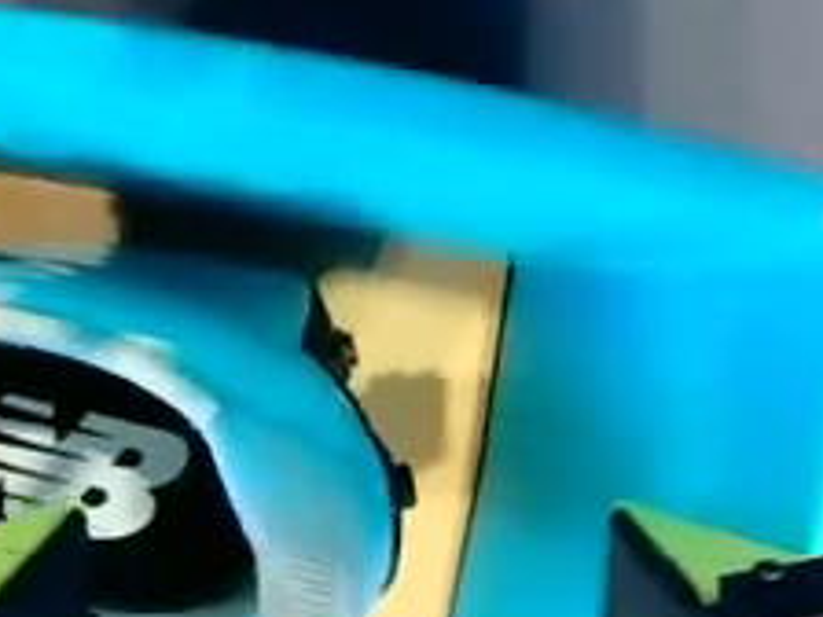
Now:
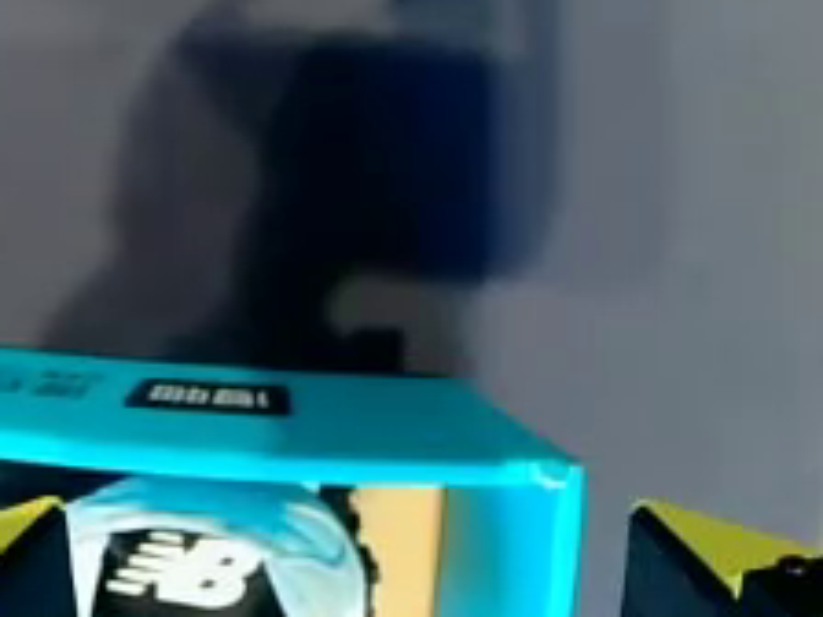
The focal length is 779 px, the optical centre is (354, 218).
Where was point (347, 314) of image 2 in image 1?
hidden
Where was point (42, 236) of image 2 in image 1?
out of view
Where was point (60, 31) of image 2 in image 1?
out of view
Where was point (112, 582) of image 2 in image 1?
out of view
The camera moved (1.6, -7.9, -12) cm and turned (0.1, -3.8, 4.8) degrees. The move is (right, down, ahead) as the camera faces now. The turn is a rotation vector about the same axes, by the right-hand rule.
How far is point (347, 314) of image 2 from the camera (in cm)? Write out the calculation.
Match in image 1: hidden, so can't triangulate
Depth by eye ≈ 34.6 cm
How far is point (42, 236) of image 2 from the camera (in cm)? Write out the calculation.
Match in image 1: out of view, so can't triangulate
Depth by eye ≈ 33.2 cm
